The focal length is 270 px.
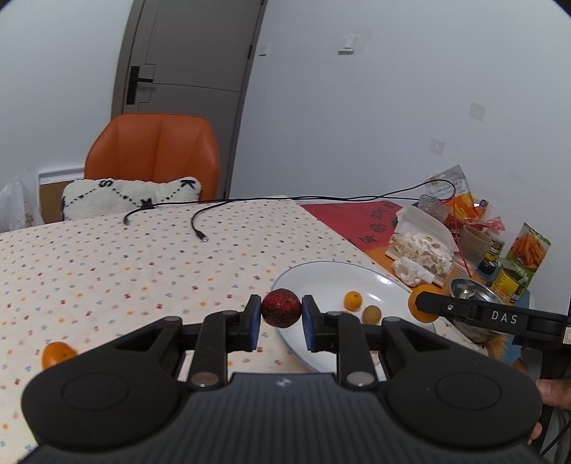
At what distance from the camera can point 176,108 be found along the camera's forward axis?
1411 millimetres

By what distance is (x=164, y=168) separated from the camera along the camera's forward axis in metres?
0.82

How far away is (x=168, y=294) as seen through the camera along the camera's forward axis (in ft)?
0.96

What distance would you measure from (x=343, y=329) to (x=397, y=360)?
0.93 inches

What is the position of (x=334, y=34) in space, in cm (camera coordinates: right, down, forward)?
(24.2, -98.1, 97.8)

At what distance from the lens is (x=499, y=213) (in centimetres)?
61.5

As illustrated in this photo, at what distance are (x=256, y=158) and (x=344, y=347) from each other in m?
1.64

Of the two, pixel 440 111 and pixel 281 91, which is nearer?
pixel 440 111

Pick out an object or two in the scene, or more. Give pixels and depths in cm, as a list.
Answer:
- dotted tablecloth (125, 257): 33.2 cm
- brown fruit (371, 314): 30.2 cm
- red fruit (280, 307): 14.2 cm
- white plate (321, 275): 35.2 cm

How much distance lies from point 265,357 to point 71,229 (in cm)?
38.9

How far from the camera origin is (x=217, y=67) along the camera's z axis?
141.6 centimetres

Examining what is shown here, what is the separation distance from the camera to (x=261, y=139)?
5.063 ft

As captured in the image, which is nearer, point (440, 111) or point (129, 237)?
point (129, 237)

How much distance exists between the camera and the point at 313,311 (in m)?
0.12

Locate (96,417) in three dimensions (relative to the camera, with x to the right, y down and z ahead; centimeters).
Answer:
(-4.1, 3.9, 3.7)

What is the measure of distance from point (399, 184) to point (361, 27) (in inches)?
29.11

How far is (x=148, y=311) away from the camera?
26.2cm

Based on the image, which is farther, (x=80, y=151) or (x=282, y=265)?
(x=80, y=151)
